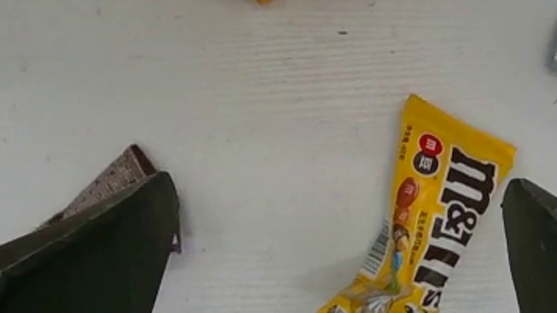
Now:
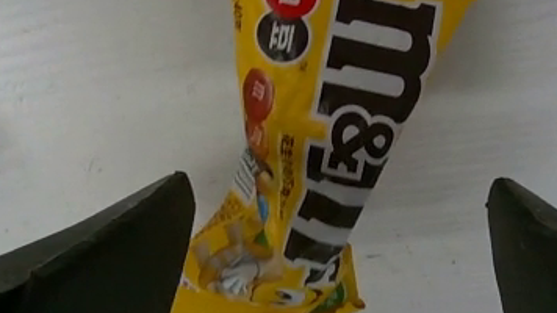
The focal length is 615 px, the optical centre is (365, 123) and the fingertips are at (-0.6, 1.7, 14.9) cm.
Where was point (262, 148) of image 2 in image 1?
[406, 221]
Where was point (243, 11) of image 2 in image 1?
[406, 149]
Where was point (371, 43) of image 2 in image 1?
[467, 174]
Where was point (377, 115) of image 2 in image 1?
[469, 207]
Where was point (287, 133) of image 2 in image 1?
[423, 210]
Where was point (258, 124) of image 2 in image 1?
[405, 208]
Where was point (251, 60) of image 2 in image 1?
[407, 173]
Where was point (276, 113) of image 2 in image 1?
[418, 200]
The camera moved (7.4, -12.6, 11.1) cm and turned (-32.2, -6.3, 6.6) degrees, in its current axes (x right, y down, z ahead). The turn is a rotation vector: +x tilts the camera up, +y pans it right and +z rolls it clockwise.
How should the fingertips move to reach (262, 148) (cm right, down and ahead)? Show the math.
Match in image 1: (406, 221)
Lens distortion: small
Without the rotation = (406, 221) rotated by (32.2, 6.3, -6.6) degrees = (473, -151)
Parallax in y = -151 - 148 = -299 px
Pixels from centre = -151 - 123 = -274 px
Depth = (focal length · move down - pixels from centre · move ahead) / parallax = (615 · (-12.6) - (-274) · 11.1) / (-299) = (-7749 - (-3041.4)) / (-299) = -4707.6 / (-299) = 15.7 cm
Right of the camera = (x - centre x) · depth / focal length = (262 - 365) · 15.7 / 615 = -2.6 cm
Down from the camera = (y - centre y) · depth / focal length = (148 - 123) · 15.7 / 615 = 0.6 cm
From the fingertips = (right, down, depth) - fingertips = (-2.6, 0.6, 15.7) - (-0.6, 1.7, 14.9) = (-2.0, -1.1, 0.8) cm
Would closing now pinch that exact spot? maybe
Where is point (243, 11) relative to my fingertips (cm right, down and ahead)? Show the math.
Match in image 1: (406, 149)
Lens distortion: small
Without the rotation = (406, 149) rotated by (32.2, 6.3, -6.6) degrees = (469, -242)
Parallax in y = -242 - 11 = -253 px
Pixels from centre = -242 - 123 = -365 px
Depth = (focal length · move down - pixels from centre · move ahead) / parallax = (615 · (-12.6) - (-365) · 11.1) / (-253) = (-7749 - (-4051.5)) / (-253) = -3697.5 / (-253) = 14.6 cm
Right of the camera = (x - centre x) · depth / focal length = (243 - 365) · 14.6 / 615 = -2.9 cm
Down from the camera = (y - centre y) · depth / focal length = (11 - 123) · 14.6 / 615 = -2.7 cm
From the fingertips = (right, down, depth) - fingertips = (-2.9, -2.7, 14.6) - (-0.6, 1.7, 14.9) = (-2.3, -4.4, -0.3) cm
Would closing now pinch that exact spot? no
